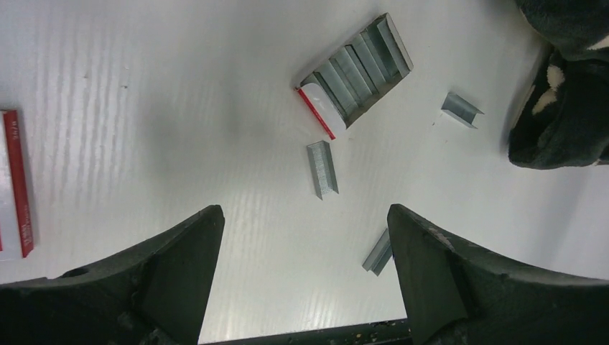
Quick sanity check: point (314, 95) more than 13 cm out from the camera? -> yes
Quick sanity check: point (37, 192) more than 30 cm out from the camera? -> no
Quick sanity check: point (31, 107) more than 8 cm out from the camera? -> yes
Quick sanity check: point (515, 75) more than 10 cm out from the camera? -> yes
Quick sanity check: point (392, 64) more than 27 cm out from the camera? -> no
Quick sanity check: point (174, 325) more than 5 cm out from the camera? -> yes
